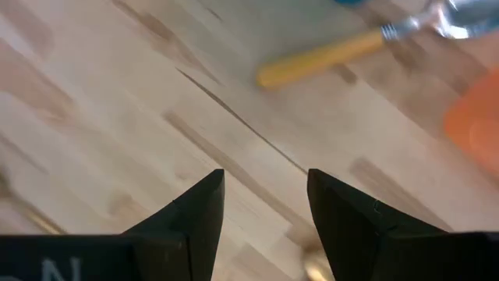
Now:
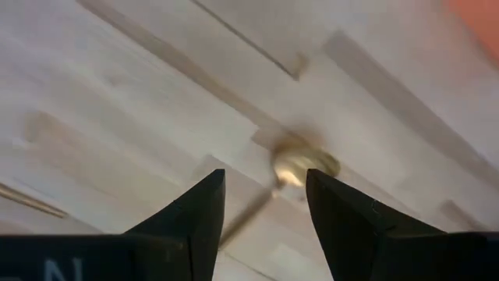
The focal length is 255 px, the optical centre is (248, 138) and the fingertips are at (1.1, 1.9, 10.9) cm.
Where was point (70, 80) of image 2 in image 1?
[151, 172]
